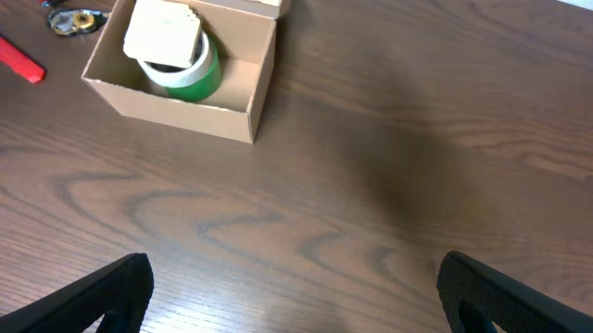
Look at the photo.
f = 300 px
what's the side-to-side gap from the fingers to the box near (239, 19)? Left: 2.8 inches
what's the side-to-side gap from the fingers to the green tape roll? Left: 5.4 inches
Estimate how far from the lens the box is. 14.9 inches
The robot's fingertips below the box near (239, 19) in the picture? Yes
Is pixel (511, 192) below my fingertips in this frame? No
